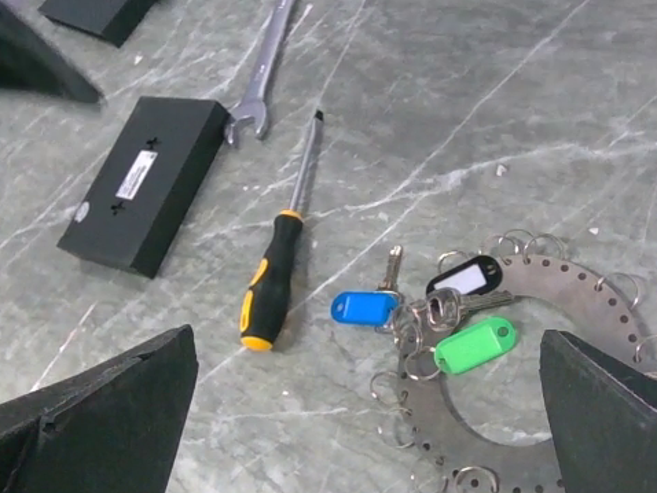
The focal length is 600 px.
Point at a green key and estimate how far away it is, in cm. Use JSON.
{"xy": [484, 341], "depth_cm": 34.3}
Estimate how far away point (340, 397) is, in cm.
37.3
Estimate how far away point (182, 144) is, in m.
0.497
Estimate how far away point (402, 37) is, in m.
0.485
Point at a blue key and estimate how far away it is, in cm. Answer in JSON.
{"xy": [362, 306], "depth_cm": 38.3}
